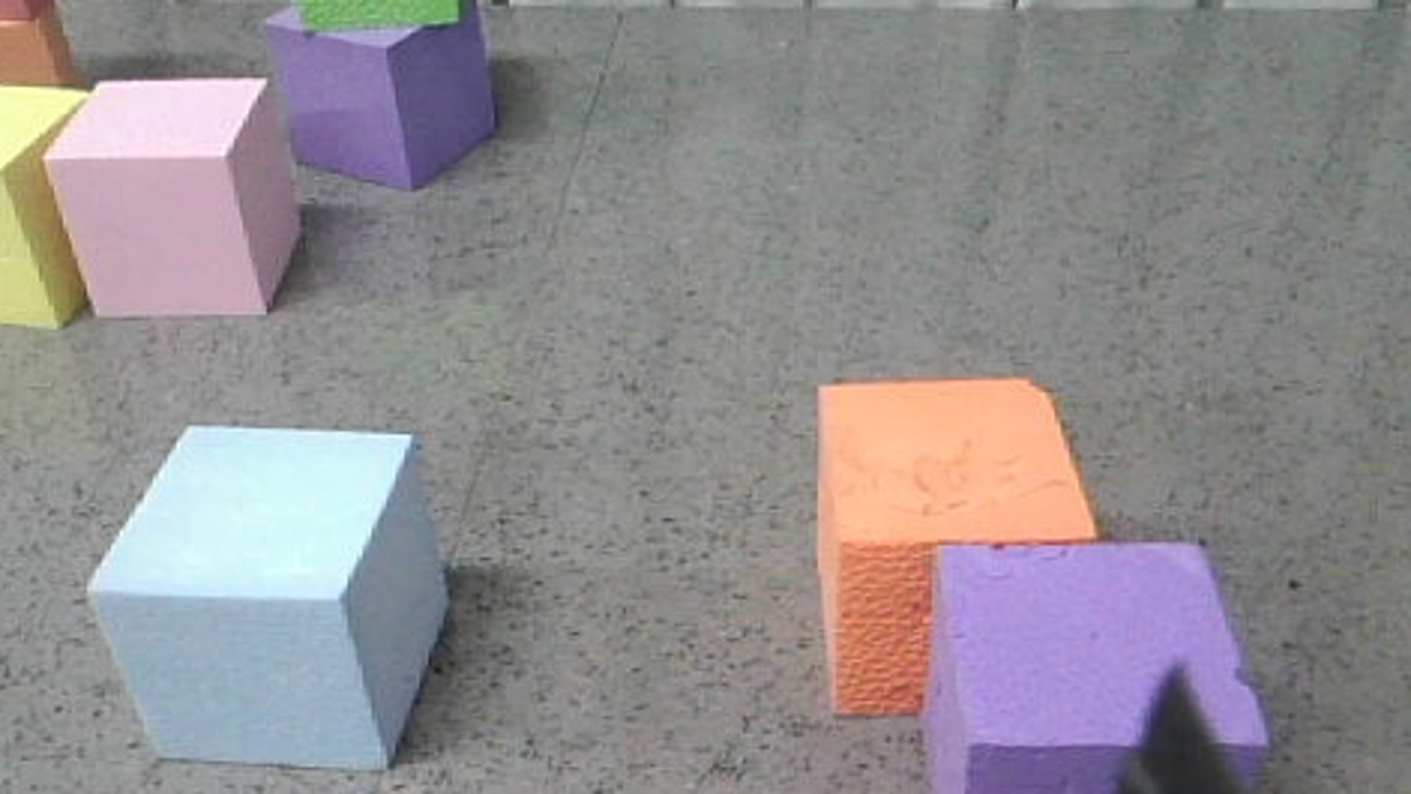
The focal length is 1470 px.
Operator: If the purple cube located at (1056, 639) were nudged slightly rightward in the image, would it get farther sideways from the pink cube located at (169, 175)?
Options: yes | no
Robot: yes
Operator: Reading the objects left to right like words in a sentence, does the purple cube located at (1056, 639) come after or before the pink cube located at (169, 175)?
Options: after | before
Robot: after
